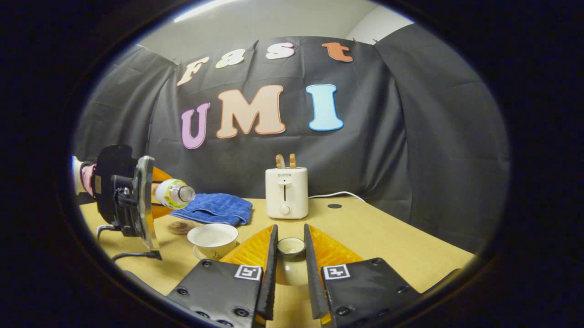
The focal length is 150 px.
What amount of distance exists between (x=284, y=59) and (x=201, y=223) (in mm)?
1127

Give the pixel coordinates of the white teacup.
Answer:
(213, 237)

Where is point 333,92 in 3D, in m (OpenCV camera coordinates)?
(0.246, -0.504, 0.744)

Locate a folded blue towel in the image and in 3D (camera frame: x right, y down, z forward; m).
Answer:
[214, 208], at (-0.256, 0.157, 0.414)

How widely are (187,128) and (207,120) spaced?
7.84 inches

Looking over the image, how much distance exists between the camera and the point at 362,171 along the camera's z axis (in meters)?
0.75

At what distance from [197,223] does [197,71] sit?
51.86 inches

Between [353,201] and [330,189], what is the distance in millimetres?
163

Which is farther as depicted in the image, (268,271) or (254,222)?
(254,222)

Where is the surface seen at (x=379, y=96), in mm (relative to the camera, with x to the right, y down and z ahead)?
(547, -503, 694)

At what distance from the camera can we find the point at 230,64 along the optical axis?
2.505ft

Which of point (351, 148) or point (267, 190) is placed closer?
point (267, 190)

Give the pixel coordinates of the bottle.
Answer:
(175, 192)

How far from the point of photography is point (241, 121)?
78.0 cm

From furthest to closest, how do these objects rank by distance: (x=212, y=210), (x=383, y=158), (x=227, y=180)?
1. (x=227, y=180)
2. (x=383, y=158)
3. (x=212, y=210)

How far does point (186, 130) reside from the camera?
0.81m

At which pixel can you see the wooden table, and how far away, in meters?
(387, 237), 0.255 meters

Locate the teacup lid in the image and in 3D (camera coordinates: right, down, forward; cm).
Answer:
[291,248], at (-0.1, 8.5, 11.5)

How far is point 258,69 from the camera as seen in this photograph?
0.76 meters

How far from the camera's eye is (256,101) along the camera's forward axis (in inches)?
30.29

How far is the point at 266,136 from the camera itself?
0.79 metres

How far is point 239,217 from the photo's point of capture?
1.307ft

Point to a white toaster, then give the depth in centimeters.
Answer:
[286,192], 45.0 centimeters
